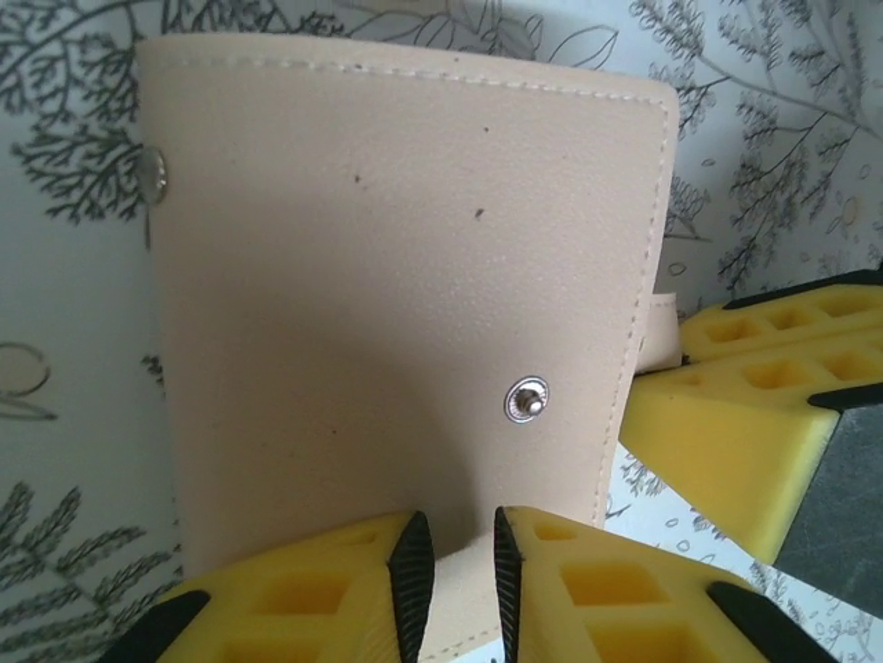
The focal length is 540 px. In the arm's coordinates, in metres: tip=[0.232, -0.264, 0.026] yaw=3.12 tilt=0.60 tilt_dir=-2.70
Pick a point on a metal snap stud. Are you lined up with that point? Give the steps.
Metal snap stud: at (529, 394)
Spot straight below the gripper: (454, 527)
Gap right in the picture ≈ 0.014 m
Gap up in the picture ≈ 0.023 m
Picture right, in the arm's axes = (cos(yaw), sin(yaw)) = (cos(3.12), sin(3.12)) = (-1.000, 0.022)
Picture up, in the arm's axes = (-sin(yaw), cos(yaw)) = (-0.022, -1.000)
Move = gap right * picture right + gap up * picture up = 0.014 * (-1.000, 0.022) + 0.023 * (-0.022, -1.000) = (-0.015, -0.023) m
Goal = tip + move = (0.232, -0.264) + (-0.015, -0.023) = (0.217, -0.287) m
Distance to move = sqrt((-0.015)^2 + (-0.023)^2) = 0.027 m
Lined up (within 0.02 m)? 0.027 >= 0.02, so no
